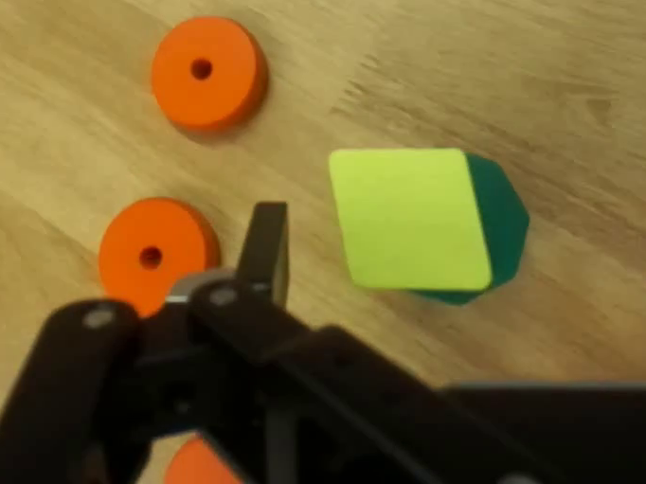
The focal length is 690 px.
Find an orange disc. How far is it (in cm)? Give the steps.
Pixel: (210, 68)
Opposite edges: (152, 74), (267, 74)
Size in pixels = 267 − 152 = 115 px
Real size ≈ 3.7 cm
Depth = focal length × real size / size in pixels = 690 × 3.7 / 115 = 22.2 cm
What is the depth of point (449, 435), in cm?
7.6
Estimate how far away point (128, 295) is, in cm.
21.2
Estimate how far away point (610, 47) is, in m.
0.208
